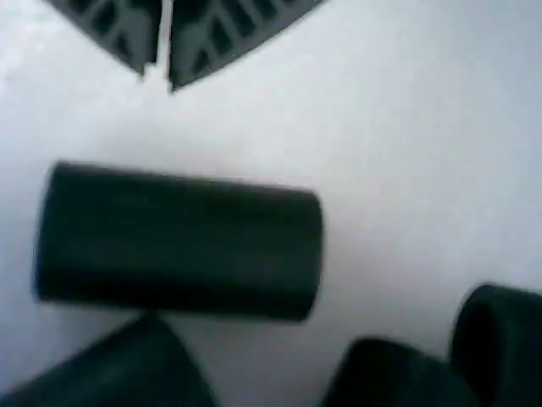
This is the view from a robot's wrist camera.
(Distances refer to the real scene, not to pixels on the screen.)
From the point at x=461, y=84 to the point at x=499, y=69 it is 0.5 inches.
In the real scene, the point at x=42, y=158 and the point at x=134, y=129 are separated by 1.6 inches, point to point.
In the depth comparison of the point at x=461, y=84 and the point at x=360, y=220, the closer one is the point at x=461, y=84.
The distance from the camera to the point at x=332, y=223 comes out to 6.4 inches.
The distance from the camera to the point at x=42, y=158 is 6.1 inches.
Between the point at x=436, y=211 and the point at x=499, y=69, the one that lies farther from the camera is the point at x=436, y=211.
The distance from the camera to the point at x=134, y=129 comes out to 5.9 inches.
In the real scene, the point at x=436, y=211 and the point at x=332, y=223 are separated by 1.7 inches, point to point.
